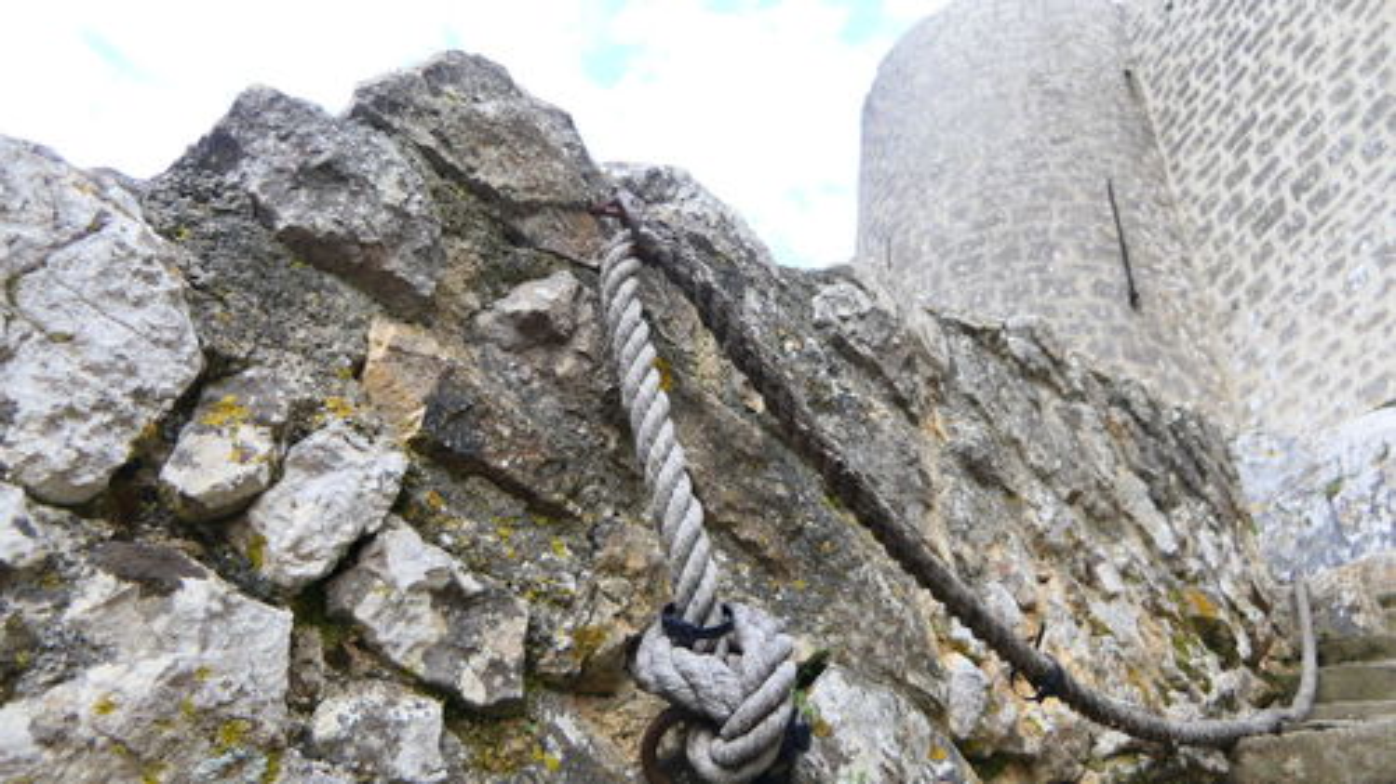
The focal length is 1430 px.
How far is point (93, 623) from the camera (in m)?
0.932
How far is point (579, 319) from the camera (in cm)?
137.5
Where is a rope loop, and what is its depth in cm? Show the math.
Location: (696, 629)
Endpoints: (607, 249), (752, 779)
Apparent span = sqrt((752 - 607)^2 + (779 - 249)^2) = 549 px
Actual span ≈ 40.8 cm
Distance = focal length * actual span / apparent span = 1430 * 40.8 / 549 = 106.3 cm
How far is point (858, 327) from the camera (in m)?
1.826
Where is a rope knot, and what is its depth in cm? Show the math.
Location: (724, 687)
Endpoints: (668, 609), (766, 768)
Apparent span = sqrt((766 - 668)^2 + (768 - 609)^2) = 187 px
Actual span ≈ 13.5 cm
Distance = focal length * actual span / apparent span = 1430 * 13.5 / 187 = 103.2 cm
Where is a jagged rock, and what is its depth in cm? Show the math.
Location: (333, 193)
Endpoints: (230, 112), (436, 277)
Apparent span = sqrt((436 - 230)^2 + (277 - 112)^2) = 264 px
Actual span ≈ 23.3 cm
Distance = focal length * actual span / apparent span = 1430 * 23.3 / 264 = 126.2 cm
